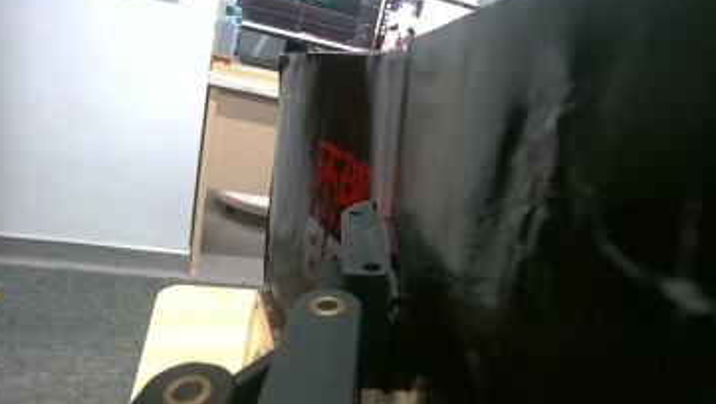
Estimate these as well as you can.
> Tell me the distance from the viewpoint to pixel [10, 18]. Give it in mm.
1161 millimeters.
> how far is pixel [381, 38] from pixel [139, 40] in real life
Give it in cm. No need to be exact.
94 centimeters.
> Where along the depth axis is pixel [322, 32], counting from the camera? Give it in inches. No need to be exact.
69 inches.
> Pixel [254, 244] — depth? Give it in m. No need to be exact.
1.84 meters.
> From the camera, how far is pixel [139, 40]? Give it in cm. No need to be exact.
125 centimeters.
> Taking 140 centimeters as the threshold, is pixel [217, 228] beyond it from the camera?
Yes.
